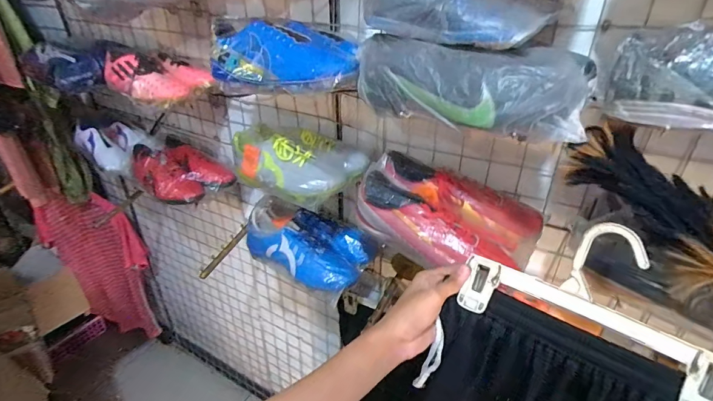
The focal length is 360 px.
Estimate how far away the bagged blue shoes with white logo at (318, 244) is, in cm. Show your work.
Edges: (249, 216), (369, 262)
Actual span ≈ 26.8 cm
Apparent span = √((369 − 249)² + (262 − 216)²) = 129 px
Depth = focal length × actual span / apparent span = 360 × 26.8 / 129 = 74.8 cm
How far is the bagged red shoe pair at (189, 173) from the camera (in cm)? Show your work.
Edges: (132, 175), (234, 175)
Actual span ≈ 25.5 cm
Apparent span = 234 − 132 = 102 px
Depth = focal length × actual span / apparent span = 360 × 25.5 / 102 = 90.0 cm
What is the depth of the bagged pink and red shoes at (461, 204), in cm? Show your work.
Edges: (360, 183), (530, 256)
Actual span ≈ 28.0 cm
Apparent span = √((530 − 360)² + (256 − 183)²) = 185 px
Depth = focal length × actual span / apparent span = 360 × 28.0 / 185 = 54.5 cm
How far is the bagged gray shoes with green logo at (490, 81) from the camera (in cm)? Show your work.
Edges: (358, 79), (588, 98)
Actual span ≈ 29.0 cm
Apparent span = √((588 − 358)² + (98 − 79)²) = 231 px
Depth = focal length × actual span / apparent span = 360 × 29.0 / 231 = 45.2 cm
